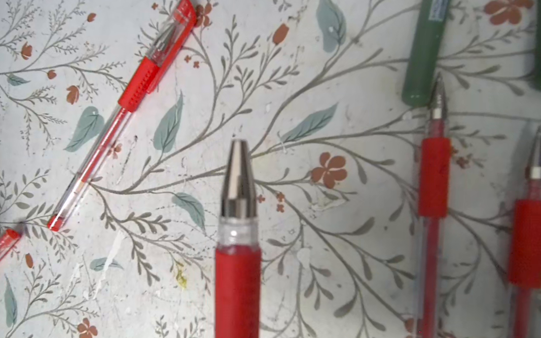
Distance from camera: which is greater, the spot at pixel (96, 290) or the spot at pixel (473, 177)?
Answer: spot at pixel (96, 290)
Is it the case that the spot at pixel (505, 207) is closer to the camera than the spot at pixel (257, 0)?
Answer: Yes.
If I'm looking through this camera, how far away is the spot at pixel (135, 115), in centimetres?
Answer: 19.5
